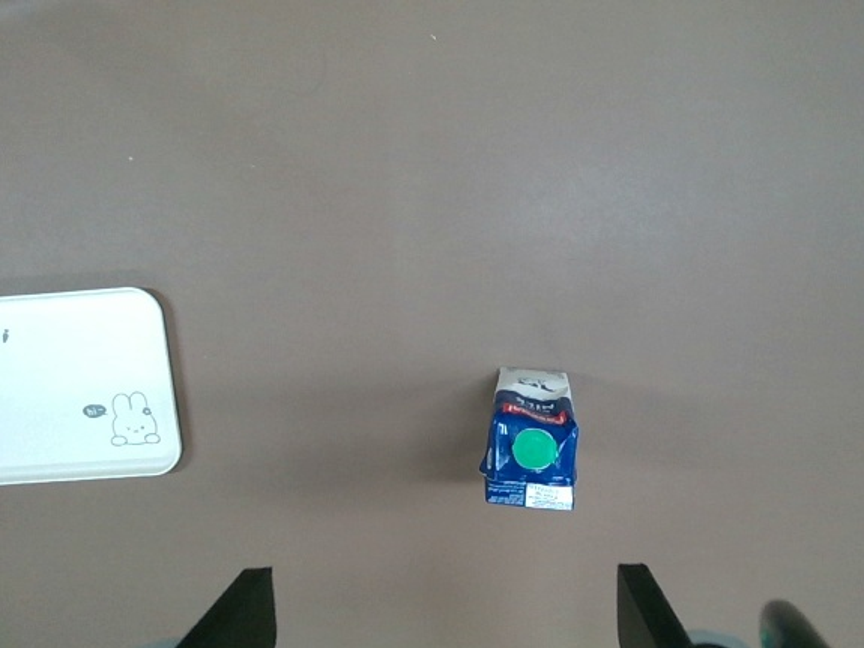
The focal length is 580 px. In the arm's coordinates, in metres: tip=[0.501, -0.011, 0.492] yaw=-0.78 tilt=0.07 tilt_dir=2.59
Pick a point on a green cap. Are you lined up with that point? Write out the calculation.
Green cap: pixel (535, 447)
Spot straight below the gripper: (498, 358)
Error right in the picture: about 0.034 m
Error up in the picture: about -0.045 m
Picture right, in the arm's axes = (cos(yaw), sin(yaw)) = (cos(-0.78), sin(-0.78)) = (0.711, -0.703)
Picture up, in the arm's axes = (-sin(yaw), cos(yaw)) = (0.703, 0.711)
Move = error right * picture right + error up * picture up = 0.034 * (0.711, -0.703) + (-0.045) * (0.703, 0.711) = (-0.007, -0.056) m
Goal = tip + move = (0.501, -0.011) + (-0.007, -0.056) = (0.494, -0.067) m
Length of the move = sqrt((-0.007)^2 + (-0.056)^2) = 0.056 m
Lined up (within 0.02 m)? 0.056 >= 0.02, so no
